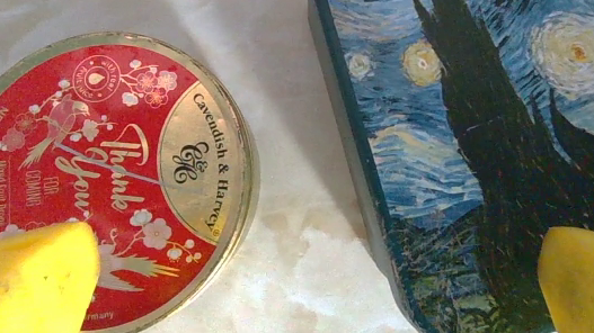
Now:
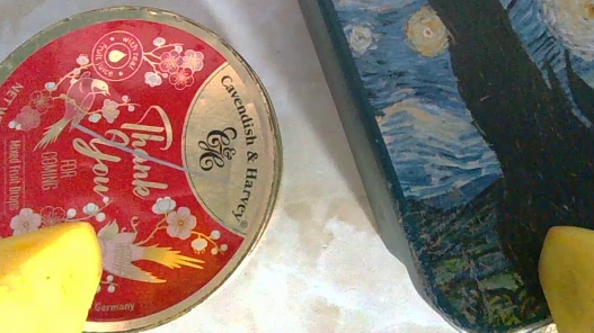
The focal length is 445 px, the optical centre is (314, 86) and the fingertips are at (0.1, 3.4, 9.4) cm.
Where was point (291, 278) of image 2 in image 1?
[269, 286]
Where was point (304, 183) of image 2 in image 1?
[281, 195]
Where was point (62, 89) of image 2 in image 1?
[45, 111]
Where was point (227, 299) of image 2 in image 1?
[207, 307]
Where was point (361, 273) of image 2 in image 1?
[337, 280]
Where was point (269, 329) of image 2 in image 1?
out of view
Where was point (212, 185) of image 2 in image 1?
[186, 196]
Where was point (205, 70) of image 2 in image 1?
[178, 89]
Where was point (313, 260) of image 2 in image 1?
[291, 268]
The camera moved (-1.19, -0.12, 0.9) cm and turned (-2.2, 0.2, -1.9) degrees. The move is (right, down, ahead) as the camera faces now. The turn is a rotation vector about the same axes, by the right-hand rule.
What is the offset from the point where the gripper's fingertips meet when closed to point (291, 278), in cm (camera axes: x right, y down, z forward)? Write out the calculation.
Match in image 1: (269, 286)
Lens distortion: small
With the camera's turn undone = (269, 286) rotated by (2.2, -0.2, 1.9) degrees = (262, 264)
Parallax in x = 262 - 291 = -29 px
Pixels from centre = 262 - 314 = -52 px
Depth = (focal length * move right - pixels from centre * move ahead) / parallax = (445 * (-1.19) - (-52) * 0.9) / (-29) = (-529.55 - (-46.8)) / (-29) = -482.75 / (-29) = 16.6 cm
Right of the camera = (x - centre x) * depth / focal length = (291 - 314) * 16.6 / 445 = -0.9 cm
Down from the camera = (y - centre y) * depth / focal length = (278 - 86) * 16.6 / 445 = 7.2 cm
Offset = (right, down, depth) - fingertips = (-0.9, 7.2, 16.6) - (0.1, 3.4, 9.4) = (-1.0, 3.8, 7.2) cm
Would closing now pinch that exact spot? no
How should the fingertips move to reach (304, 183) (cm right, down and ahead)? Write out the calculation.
Match in image 1: (281, 195)
Lens distortion: small
With the camera's turn undone = (281, 195) rotated by (2.2, -0.2, 1.9) degrees = (276, 176)
Parallax in x = 276 - 304 = -28 px
Pixels from centre = 276 - 314 = -38 px
Depth = (focal length * move right - pixels from centre * move ahead) / parallax = (445 * (-1.19) - (-38) * 0.9) / (-28) = (-529.55 - (-34.2)) / (-28) = -495.35 / (-28) = 17.7 cm
Right of the camera = (x - centre x) * depth / focal length = (304 - 314) * 17.7 / 445 = -0.4 cm
Down from the camera = (y - centre y) * depth / focal length = (183 - 86) * 17.7 / 445 = 3.9 cm
Offset = (right, down, depth) - fingertips = (-0.4, 3.9, 17.7) - (0.1, 3.4, 9.4) = (-0.5, 0.5, 8.3) cm
Would closing now pinch that exact spot? no
